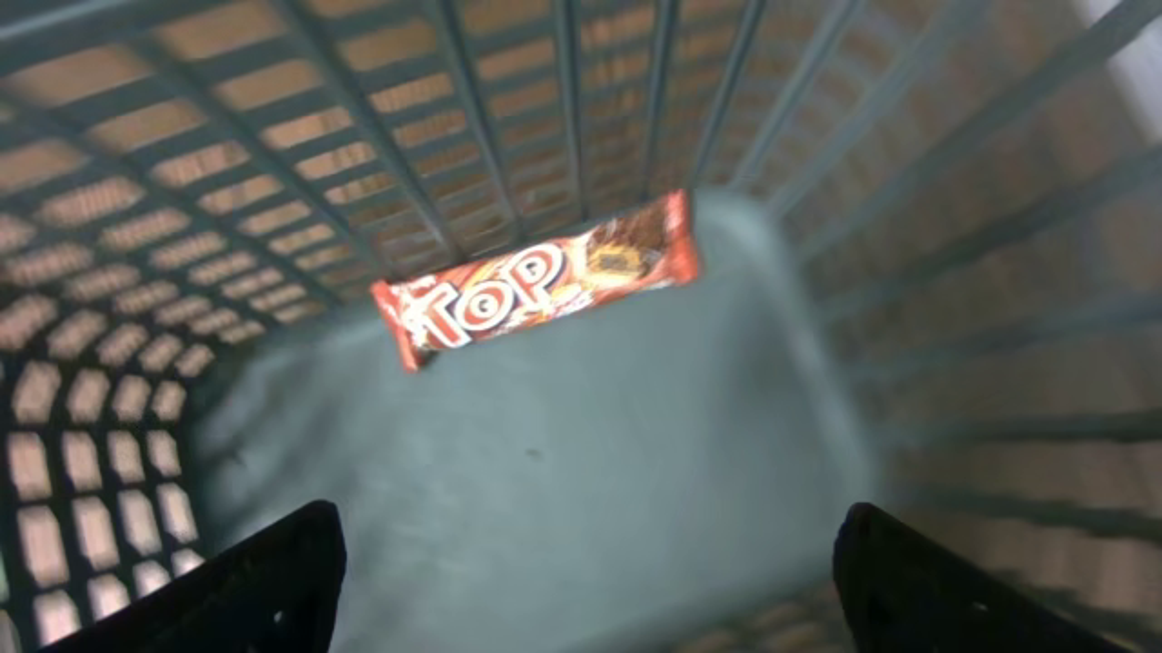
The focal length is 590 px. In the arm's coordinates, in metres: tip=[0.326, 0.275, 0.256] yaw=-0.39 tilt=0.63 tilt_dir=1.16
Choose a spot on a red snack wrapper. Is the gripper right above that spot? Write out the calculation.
Red snack wrapper: pixel (498, 296)
Going straight down, the gripper lands at: (577, 463)
Offset right in the picture ≈ -0.043 m
Offset up in the picture ≈ 0.089 m
Picture right, in the arm's axes = (cos(yaw), sin(yaw)) = (cos(-0.39), sin(-0.39)) = (0.925, -0.380)
Picture up, in the arm's axes = (-sin(yaw), cos(yaw)) = (0.380, 0.925)
Move = offset right × picture right + offset up × picture up = -0.043 × (0.925, -0.380) + 0.089 × (0.380, 0.925) = (-0.006, 0.099) m
New position = tip + move = (0.326, 0.275) + (-0.006, 0.099) = (0.320, 0.374) m
Length of the move = √((-0.006)² + 0.099²) = 0.099 m
Lined up (within 0.02 m)? 0.099 ≥ 0.02, so no
